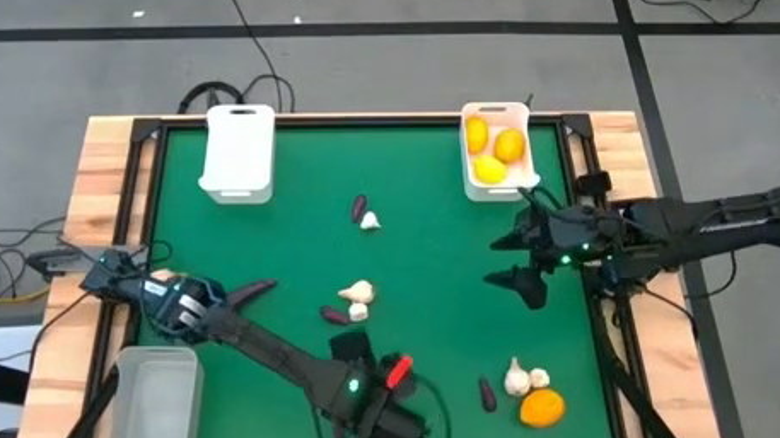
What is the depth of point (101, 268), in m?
0.91
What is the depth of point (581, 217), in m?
0.73
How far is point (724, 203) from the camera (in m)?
0.75
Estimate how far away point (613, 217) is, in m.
0.76
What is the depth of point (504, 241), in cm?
92.4
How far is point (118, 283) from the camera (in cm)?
85.8
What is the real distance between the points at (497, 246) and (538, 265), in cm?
10.7
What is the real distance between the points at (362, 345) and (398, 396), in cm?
9.3
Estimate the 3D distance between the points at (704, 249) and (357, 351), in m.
0.57
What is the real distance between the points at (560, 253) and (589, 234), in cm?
10.1
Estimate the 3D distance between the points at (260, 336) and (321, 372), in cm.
8.8
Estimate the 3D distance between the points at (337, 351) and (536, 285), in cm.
31.8
